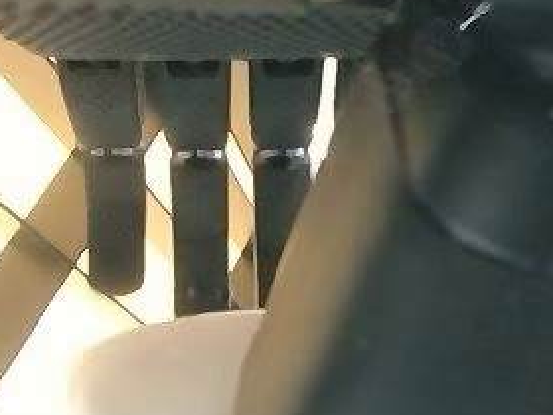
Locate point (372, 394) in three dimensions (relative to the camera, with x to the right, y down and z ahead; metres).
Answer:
(0.011, 0.021, 0.066)

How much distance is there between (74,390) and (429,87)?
86 mm

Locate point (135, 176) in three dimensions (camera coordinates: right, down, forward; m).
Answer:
(-0.034, -0.007, 0.142)

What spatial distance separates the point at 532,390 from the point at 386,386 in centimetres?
1.5

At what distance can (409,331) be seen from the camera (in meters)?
0.062

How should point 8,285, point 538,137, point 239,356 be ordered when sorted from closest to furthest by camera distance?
point 538,137 → point 239,356 → point 8,285

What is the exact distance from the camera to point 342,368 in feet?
0.218

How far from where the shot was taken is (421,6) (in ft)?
0.203

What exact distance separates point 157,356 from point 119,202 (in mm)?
50

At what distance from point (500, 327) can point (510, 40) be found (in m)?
0.028

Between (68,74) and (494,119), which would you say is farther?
(68,74)

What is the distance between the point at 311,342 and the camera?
0.070 m

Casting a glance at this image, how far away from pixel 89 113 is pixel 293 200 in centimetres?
4.9

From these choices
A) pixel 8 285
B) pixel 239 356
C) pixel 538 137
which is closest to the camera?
pixel 538 137

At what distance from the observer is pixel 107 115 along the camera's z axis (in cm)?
12.6

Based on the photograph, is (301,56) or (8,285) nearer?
(301,56)

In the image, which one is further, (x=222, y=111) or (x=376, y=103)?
(x=222, y=111)

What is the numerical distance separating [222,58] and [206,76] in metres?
0.048

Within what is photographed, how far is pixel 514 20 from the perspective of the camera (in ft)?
0.194

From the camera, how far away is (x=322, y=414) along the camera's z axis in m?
0.069

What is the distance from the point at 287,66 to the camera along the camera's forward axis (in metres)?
0.123

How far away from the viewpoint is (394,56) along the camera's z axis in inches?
2.50

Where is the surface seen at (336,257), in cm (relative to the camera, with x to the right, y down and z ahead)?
(0.7, 0.6, 6.6)
